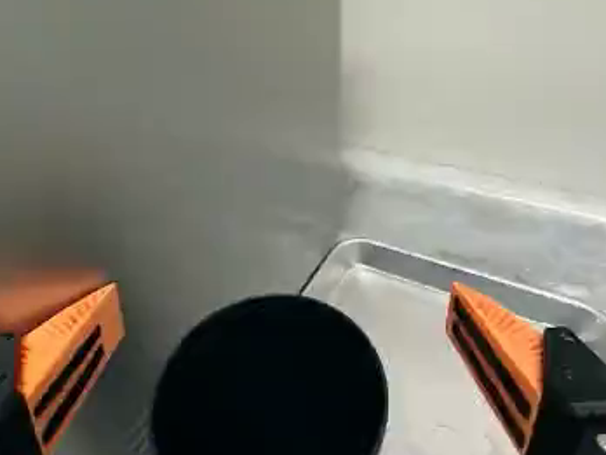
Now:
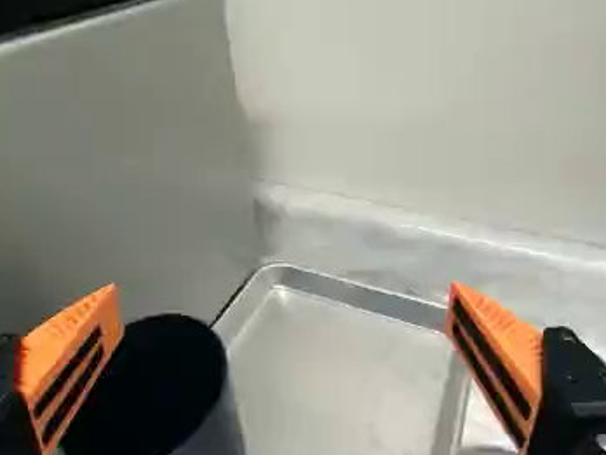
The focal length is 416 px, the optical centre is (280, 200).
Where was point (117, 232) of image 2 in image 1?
[210, 183]
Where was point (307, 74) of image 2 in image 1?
[419, 9]
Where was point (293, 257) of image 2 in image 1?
[376, 231]
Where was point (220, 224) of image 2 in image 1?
[309, 186]
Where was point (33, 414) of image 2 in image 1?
on the gripper
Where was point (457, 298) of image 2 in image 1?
on the gripper
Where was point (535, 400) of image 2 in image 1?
on the gripper
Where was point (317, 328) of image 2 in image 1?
[409, 315]
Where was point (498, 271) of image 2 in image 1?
out of view
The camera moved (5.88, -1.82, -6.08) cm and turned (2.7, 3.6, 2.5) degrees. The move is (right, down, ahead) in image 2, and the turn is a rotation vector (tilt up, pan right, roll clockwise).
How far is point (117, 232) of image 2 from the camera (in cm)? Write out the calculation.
In image 1: (210, 183)
Lens distortion: small
With the camera's turn undone = (210, 183) rotated by (-2.7, -3.6, -2.5) degrees = (183, 206)
Parallax in x = 183 - 117 = 66 px
Pixels from centre = 183 - 280 = -97 px
Depth = (focal length × move right - pixels from centre × move ahead) / parallax = (416 × 5.88 - (-97) × (-6.08)) / 66 = (2446.08 - 589.76) / 66 = 1856.32 / 66 = 28.1 cm
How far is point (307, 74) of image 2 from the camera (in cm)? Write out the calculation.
In image 1: (419, 9)
Lens distortion: small
With the camera's turn undone = (419, 9) rotated by (-2.7, -3.6, -2.5) degrees = (380, 30)
Parallax in x = 380 - 307 = 73 px
Pixels from centre = 380 - 280 = 100 px
Depth = (focal length × move right - pixels from centre × move ahead) / parallax = (416 × 5.88 - 100 × (-6.08)) / 73 = (2446.08 - (-608)) / 73 = 3054.08 / 73 = 41.8 cm
